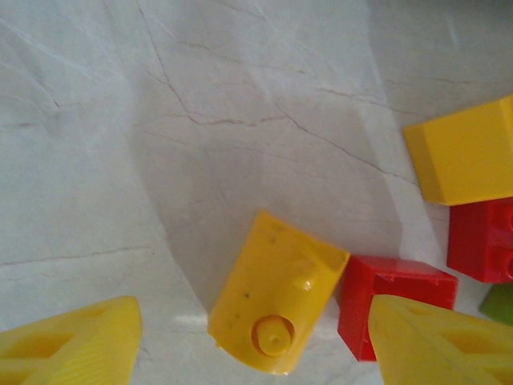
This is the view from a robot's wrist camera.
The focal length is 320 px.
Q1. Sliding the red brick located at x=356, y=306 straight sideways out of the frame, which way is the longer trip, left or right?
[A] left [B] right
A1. A

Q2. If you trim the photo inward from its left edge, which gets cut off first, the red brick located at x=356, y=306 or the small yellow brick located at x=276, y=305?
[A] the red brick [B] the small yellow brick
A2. B

